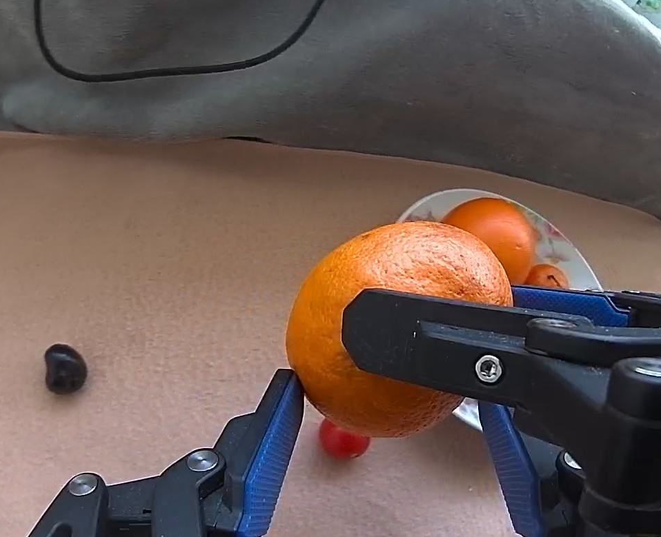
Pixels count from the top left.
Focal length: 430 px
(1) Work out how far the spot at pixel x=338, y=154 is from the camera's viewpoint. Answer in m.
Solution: Approximately 0.304 m
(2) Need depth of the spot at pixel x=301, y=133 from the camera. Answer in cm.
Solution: Approximately 26.4 cm
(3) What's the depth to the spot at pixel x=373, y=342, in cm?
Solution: Approximately 9.0 cm
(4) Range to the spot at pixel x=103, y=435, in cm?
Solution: Approximately 17.9 cm
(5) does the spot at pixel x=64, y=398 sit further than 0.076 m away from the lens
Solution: Yes
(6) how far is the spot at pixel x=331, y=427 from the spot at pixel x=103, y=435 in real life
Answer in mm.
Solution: Approximately 116 mm
